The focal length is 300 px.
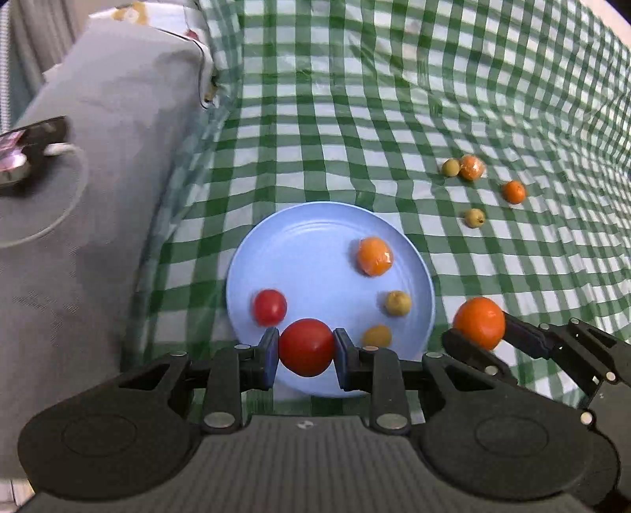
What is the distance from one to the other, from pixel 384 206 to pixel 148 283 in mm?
280

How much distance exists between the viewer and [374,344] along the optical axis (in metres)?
0.25

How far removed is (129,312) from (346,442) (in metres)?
0.25

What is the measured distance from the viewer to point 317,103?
17.26 inches

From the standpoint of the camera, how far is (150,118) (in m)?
0.25

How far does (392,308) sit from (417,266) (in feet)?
0.18

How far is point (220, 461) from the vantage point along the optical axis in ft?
0.15

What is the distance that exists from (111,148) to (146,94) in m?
0.09

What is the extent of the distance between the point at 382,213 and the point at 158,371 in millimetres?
310

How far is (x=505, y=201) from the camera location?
1.243 feet

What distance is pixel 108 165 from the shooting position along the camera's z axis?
19.6 centimetres

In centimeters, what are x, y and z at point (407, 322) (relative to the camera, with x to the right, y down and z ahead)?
(9.7, 5.7, 26.8)

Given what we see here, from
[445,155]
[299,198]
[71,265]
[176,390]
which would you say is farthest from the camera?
[445,155]

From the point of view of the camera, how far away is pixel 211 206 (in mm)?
322

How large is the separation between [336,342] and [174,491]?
0.10m

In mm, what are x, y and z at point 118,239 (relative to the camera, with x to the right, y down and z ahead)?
(-160, -20, 212)

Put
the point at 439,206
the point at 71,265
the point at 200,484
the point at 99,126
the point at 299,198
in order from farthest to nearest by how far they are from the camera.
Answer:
the point at 439,206
the point at 299,198
the point at 99,126
the point at 71,265
the point at 200,484

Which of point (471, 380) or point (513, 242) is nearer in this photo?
point (471, 380)

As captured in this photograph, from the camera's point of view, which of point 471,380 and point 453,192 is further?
point 453,192

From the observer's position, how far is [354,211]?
0.31 meters

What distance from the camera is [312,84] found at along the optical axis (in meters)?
0.45

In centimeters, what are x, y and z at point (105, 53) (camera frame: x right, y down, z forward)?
(-23.9, -24.7, 21.5)

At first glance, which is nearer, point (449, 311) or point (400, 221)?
point (449, 311)
